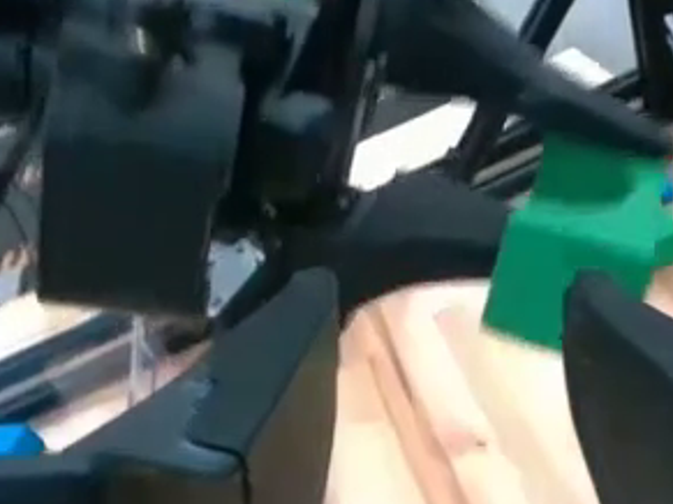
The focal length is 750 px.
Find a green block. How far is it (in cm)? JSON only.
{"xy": [595, 220], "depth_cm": 16.2}
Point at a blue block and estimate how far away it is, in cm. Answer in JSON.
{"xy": [3, 433], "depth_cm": 58.1}
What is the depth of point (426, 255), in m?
0.19
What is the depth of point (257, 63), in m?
0.18
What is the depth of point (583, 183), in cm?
18.2
